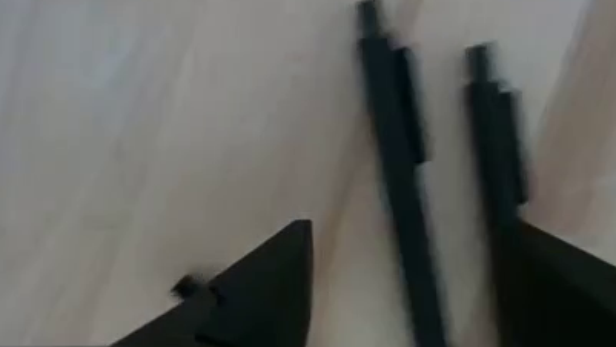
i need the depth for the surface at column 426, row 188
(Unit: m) Estimated at 0.135 m.
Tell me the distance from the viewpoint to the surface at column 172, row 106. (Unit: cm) Roughly 13.5 cm from the viewpoint.
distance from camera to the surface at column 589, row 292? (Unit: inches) Estimated at 2.6 in.
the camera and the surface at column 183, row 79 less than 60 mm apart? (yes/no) no
